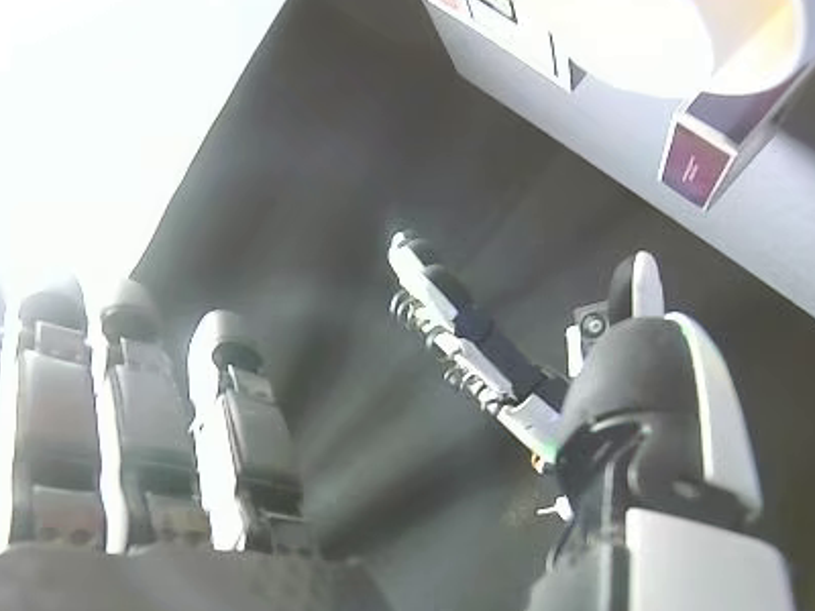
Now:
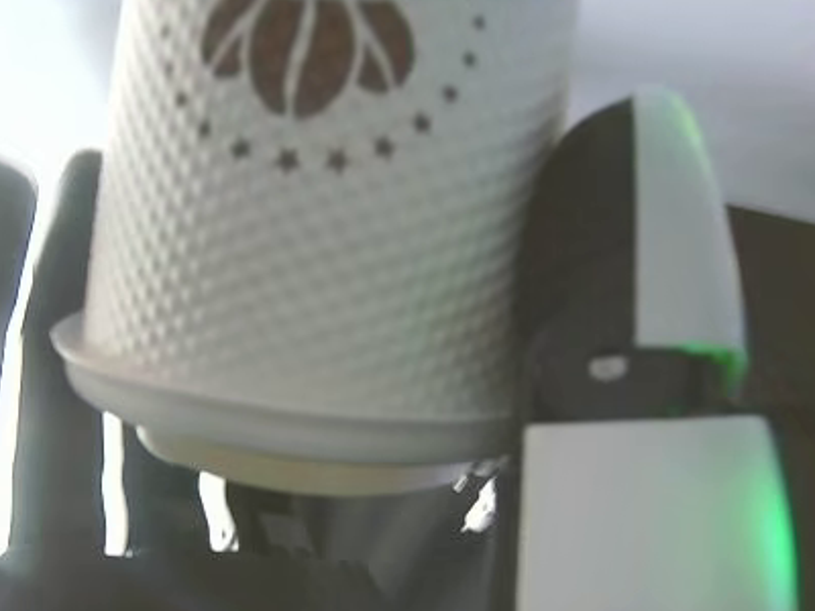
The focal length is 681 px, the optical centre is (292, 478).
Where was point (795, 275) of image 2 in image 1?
[782, 366]
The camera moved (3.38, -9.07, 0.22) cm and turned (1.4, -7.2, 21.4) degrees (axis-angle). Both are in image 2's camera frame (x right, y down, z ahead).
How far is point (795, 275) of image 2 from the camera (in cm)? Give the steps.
Match in image 1: (782, 366)
Lens distortion: too large to triangulate
Depth: about 56.2 cm
